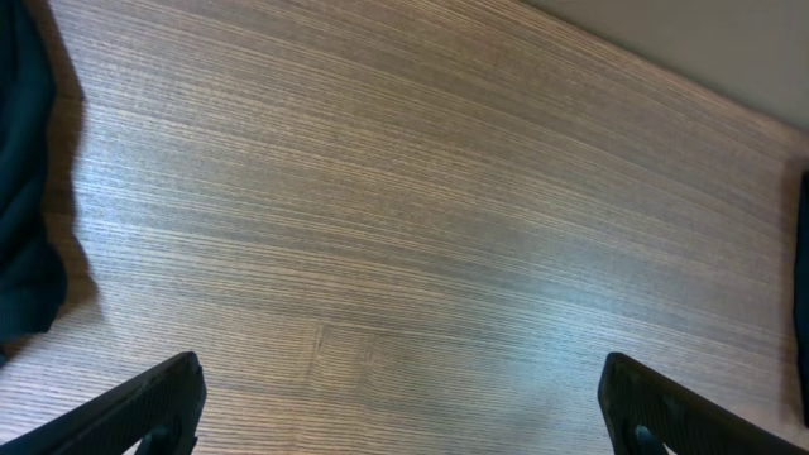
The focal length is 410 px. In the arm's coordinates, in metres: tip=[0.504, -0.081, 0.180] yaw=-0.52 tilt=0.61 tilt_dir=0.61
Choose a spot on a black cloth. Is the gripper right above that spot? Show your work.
Black cloth: at (32, 269)
Where the gripper would land: (323, 301)
Error right in the picture ≈ -0.152 m
Error up in the picture ≈ 0.020 m
Picture right, in the arm's axes = (cos(yaw), sin(yaw)) = (cos(-0.52), sin(-0.52)) = (0.868, -0.497)
Picture up, in the arm's axes = (-sin(yaw), cos(yaw)) = (0.497, 0.868)
Move = error right · picture right + error up · picture up = -0.152 · (0.868, -0.497) + 0.020 · (0.497, 0.868) = (-0.122, 0.093) m
New position = tip + move = (0.504, -0.081) + (-0.122, 0.093) = (0.382, 0.012) m
Length of the move = √((-0.122)² + 0.093²) = 0.153 m
Lined up (within 0.02 m)? 0.153 ≥ 0.02, so no
